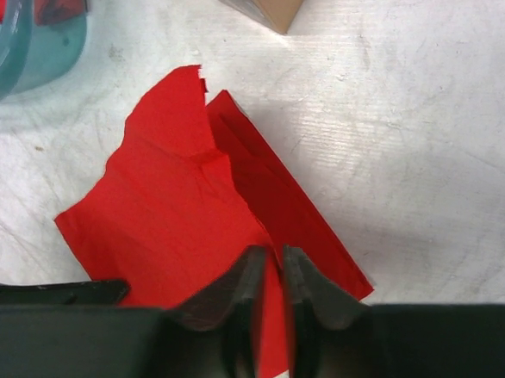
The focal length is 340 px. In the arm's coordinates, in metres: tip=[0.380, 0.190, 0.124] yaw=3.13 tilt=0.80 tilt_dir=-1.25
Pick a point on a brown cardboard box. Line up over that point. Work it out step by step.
Brown cardboard box: at (274, 13)
Going straight down, the gripper lands at: (319, 211)
Error right in the image: about -0.028 m
Error up in the image: about 0.138 m
Image right, in the arm's axes = (cos(yaw), sin(yaw)) = (cos(3.13), sin(3.13)) = (-1.000, 0.012)
Image up, in the arm's axes = (-sin(yaw), cos(yaw)) = (-0.012, -1.000)
Move = error right * image right + error up * image up = -0.028 * (-1.000, 0.012) + 0.138 * (-0.012, -1.000) = (0.026, -0.138) m
New position = tip + move = (0.380, 0.190) + (0.026, -0.138) = (0.406, 0.052) m
Distance to move = sqrt(0.026^2 + (-0.138)^2) = 0.140 m
Lined up before the move (within 0.02 m)? 0.140 >= 0.02, so no
